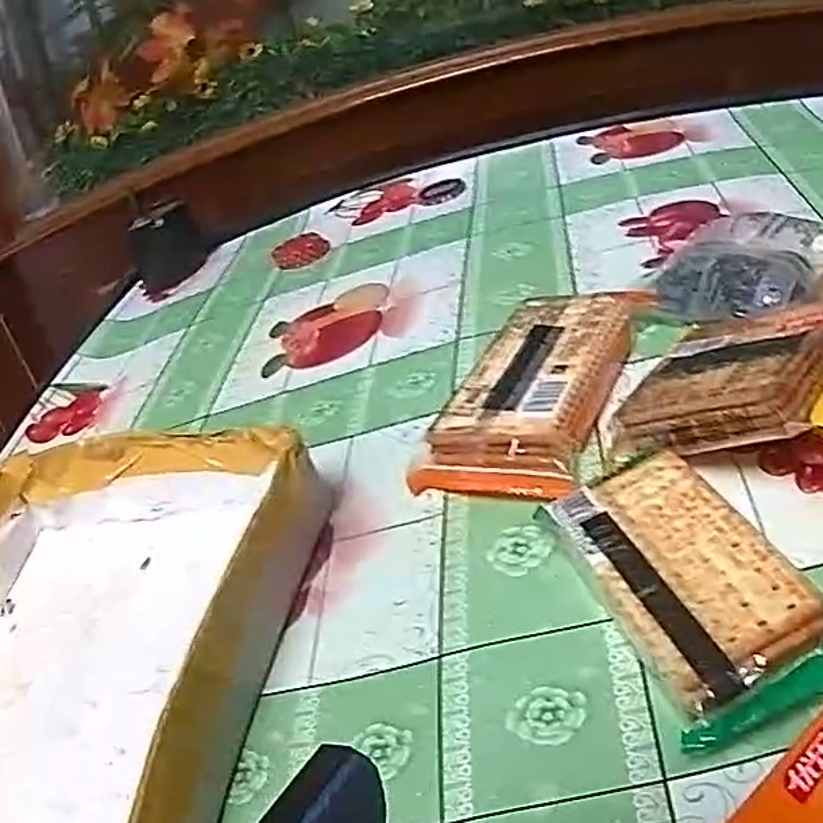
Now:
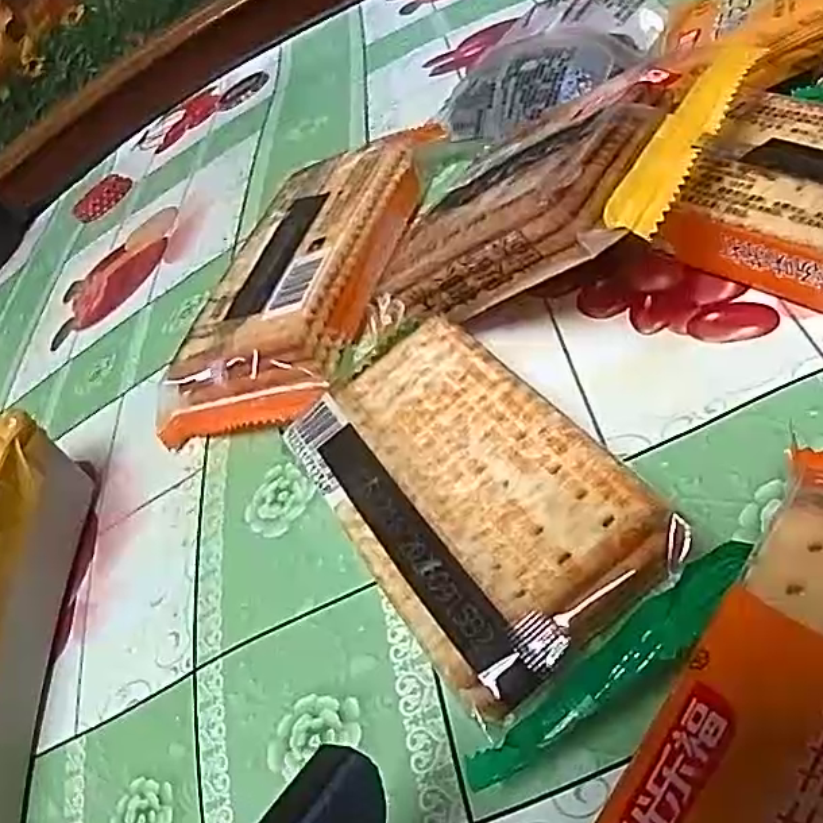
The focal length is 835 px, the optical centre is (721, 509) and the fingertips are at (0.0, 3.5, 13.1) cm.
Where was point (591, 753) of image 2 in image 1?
[752, 746]
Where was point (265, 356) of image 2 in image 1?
[521, 445]
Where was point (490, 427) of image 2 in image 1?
[713, 534]
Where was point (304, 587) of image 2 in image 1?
[542, 614]
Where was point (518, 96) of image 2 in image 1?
[721, 288]
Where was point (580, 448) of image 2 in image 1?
[776, 560]
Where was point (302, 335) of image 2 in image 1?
[552, 436]
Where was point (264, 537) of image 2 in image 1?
[506, 575]
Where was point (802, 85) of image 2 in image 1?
out of view
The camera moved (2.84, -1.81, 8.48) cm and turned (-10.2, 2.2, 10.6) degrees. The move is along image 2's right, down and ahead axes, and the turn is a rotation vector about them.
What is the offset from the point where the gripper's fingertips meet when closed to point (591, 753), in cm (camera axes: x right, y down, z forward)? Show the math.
Match in image 1: (752, 746)
Lens distortion: small
With the camera's turn undone = (752, 746) rotated by (10.2, -2.2, -10.6) degrees = (748, 586)
Shift in y = 586 - 753 = -167 px
Pixels from centre = 586 - 509 = 77 px
Depth = (focal length * move down - pixels from centre * move ahead) / shift = (835 * (-1.81) - 77 * 8.48) / (-167) = (-1511.35 - 652.96) / (-167) = -2164.31 / (-167) = 13.0 cm
Right of the camera: about -2.1 cm
Down from the camera: about 3.9 cm
From the fingertips = (right, down, depth) - fingertips = (-2.1, 3.9, 13.0) - (0.0, 3.5, 13.1) = (-2.1, 0.4, -0.1) cm
Between the fingers? maybe
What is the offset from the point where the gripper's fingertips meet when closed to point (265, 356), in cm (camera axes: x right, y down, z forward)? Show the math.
Match in image 1: (521, 445)
Lens distortion: too large to triangulate
Estimated depth: about 18.7 cm
Right of the camera: about -11.6 cm
Down from the camera: about -3.9 cm
From the fingertips = (right, down, depth) - fingertips = (-11.6, -3.9, 18.7) - (0.0, 3.5, 13.1) = (-11.6, -7.4, 5.6) cm
Between the fingers? no
